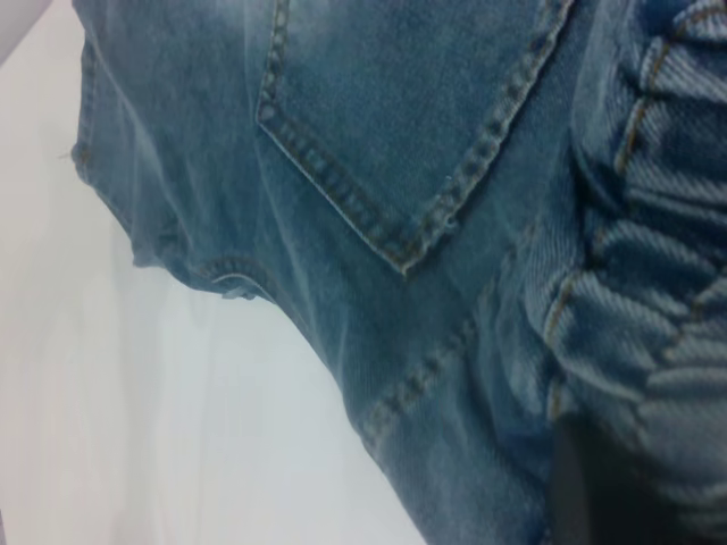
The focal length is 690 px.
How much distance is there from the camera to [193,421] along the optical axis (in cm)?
43.3

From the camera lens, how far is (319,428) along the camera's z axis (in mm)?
331

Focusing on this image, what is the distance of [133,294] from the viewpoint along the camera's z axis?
1.581 feet

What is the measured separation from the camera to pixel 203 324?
41.1 cm

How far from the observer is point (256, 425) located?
1.234 feet

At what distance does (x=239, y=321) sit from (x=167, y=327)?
0.301 ft

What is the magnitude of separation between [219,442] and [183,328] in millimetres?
74

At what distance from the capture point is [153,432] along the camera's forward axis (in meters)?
0.48

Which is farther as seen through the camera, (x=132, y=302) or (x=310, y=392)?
(x=132, y=302)

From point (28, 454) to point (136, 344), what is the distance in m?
0.34

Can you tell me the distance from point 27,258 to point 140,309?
24.1 cm

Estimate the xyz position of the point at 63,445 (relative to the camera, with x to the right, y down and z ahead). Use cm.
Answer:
(-27.1, 15.3, 64.1)

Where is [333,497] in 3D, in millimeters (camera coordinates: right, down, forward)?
(-12, 104, 330)

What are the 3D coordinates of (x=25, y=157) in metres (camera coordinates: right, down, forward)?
(-0.301, -0.110, 0.633)

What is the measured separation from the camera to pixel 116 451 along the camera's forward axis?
1.785ft

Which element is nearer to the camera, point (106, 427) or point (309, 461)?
point (309, 461)

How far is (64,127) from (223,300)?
0.884ft

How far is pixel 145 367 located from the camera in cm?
48.1

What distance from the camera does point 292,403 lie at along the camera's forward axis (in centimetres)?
34.7

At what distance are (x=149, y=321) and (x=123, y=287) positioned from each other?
4.3 cm
